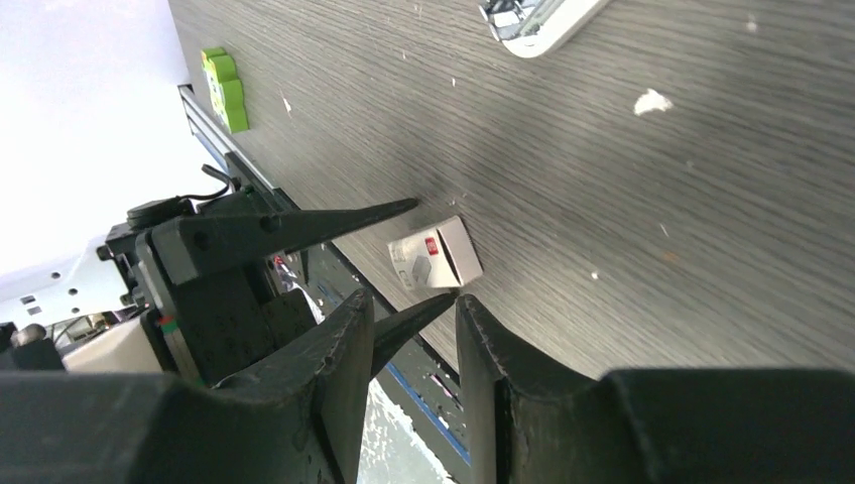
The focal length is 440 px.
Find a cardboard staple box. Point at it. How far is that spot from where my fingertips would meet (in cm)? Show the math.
Where the fingertips would meet: at (413, 300), depth ≈ 14.9 cm
Cardboard staple box: at (435, 259), depth ≈ 21.2 cm
Forward = object depth - fingertip depth = 21.2 - 14.9 = 6.3 cm
Right of the fingertips ≈ 0.9 cm
Down from the fingertips ≈ -1.2 cm
Total distance = √(forward² + right² + down²) = √(6.3² + 0.9² + (-1.2)²) = 6.5 cm
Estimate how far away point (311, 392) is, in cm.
6.5
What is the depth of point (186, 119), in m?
0.666
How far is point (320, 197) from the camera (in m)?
0.349
